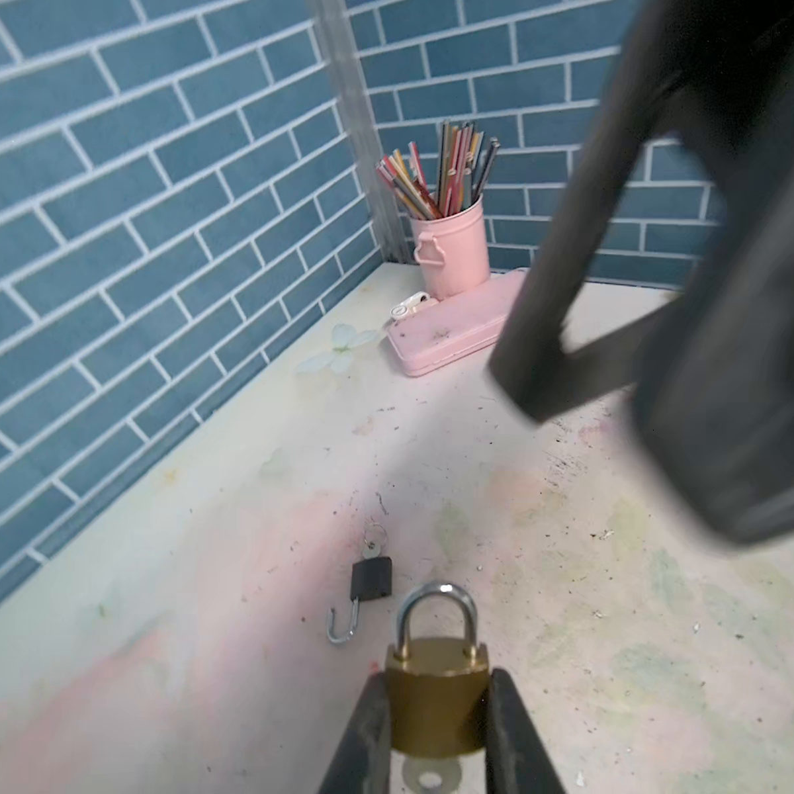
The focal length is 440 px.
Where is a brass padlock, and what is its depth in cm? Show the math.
Position in the image: (436, 668)
Edges: (385, 670), (488, 670)
Apparent span = 488 - 385 = 103 px
Real span ≈ 2.0 cm
Distance from the camera = focal length * real span / apparent span = 440 * 2.0 / 103 = 8.5 cm
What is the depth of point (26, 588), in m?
0.449
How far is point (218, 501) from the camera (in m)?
0.465
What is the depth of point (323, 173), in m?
0.656
